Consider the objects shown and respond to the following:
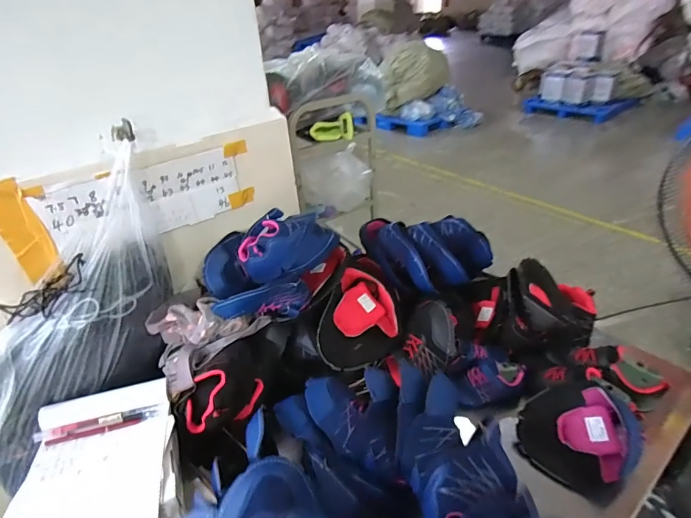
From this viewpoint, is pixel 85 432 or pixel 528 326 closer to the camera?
pixel 85 432

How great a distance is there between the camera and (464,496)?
47.7 cm

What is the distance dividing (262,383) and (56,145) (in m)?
0.561

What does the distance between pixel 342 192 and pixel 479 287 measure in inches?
22.53

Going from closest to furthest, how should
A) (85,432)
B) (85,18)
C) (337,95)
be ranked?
(85,432), (85,18), (337,95)

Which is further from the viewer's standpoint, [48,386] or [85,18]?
[85,18]

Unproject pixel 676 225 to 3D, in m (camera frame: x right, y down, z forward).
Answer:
(0.762, -0.078, 0.931)

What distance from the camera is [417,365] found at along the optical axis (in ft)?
2.519

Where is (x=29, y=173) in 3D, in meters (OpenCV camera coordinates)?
(-0.541, -0.147, 0.691)

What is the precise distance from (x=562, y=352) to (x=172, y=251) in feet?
2.713

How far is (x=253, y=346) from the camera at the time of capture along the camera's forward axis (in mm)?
746

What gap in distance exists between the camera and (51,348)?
25.61 inches

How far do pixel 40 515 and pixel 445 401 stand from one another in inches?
22.82

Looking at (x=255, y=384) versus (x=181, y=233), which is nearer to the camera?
(x=255, y=384)

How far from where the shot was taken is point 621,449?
623mm

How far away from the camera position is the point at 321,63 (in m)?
1.107

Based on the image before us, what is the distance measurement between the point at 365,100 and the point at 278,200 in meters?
0.540

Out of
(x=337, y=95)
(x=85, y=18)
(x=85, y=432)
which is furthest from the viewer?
(x=337, y=95)

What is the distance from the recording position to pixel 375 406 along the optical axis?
0.581 m

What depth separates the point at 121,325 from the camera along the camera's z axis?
0.702 metres

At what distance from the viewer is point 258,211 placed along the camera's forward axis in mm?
931

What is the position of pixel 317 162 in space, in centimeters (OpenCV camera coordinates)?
(-8.7, -30.4, 127.1)

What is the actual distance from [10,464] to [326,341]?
1.903 ft
